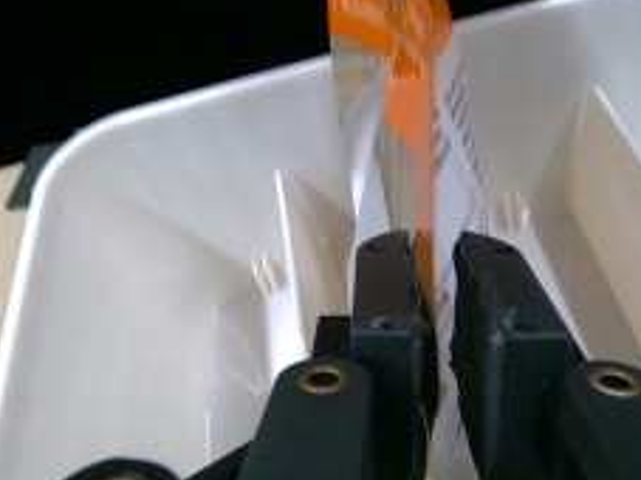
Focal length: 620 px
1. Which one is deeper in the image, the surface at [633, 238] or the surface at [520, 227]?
The surface at [520, 227]
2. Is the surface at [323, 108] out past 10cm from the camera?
Yes
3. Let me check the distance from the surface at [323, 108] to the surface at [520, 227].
9.6cm
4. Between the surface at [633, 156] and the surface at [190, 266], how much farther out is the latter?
5.9cm
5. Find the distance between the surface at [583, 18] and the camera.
17.8cm
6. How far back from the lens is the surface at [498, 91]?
19.4cm
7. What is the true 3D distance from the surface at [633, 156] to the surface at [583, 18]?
4.4cm
